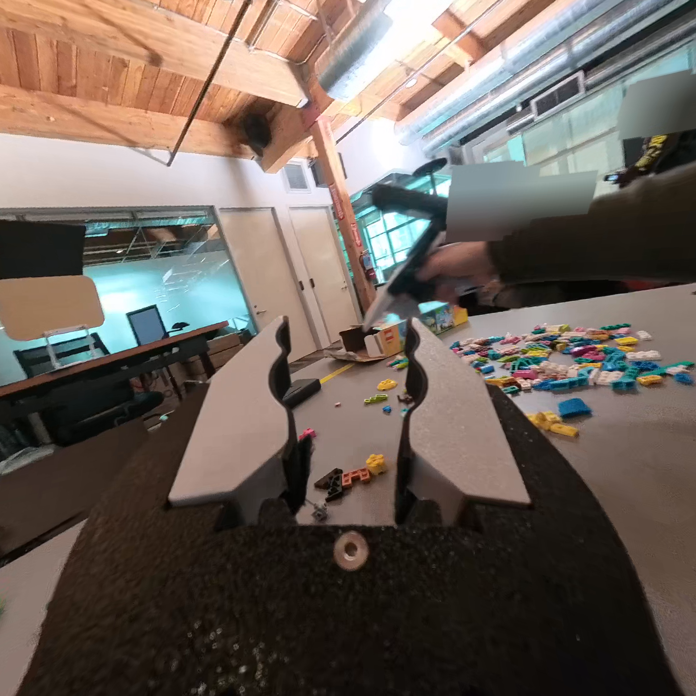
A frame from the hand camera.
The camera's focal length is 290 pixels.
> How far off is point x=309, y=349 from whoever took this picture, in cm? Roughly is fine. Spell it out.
Four hundred ninety centimetres.
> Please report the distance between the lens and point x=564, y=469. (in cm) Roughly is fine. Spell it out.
Seven centimetres.
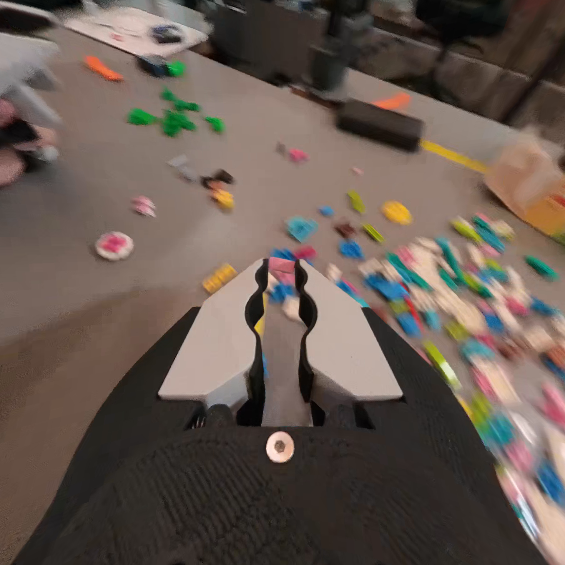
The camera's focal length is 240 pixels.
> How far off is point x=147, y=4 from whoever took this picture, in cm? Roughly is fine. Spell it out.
Fifty-five centimetres.
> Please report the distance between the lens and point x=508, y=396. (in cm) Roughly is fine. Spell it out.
Nineteen centimetres.
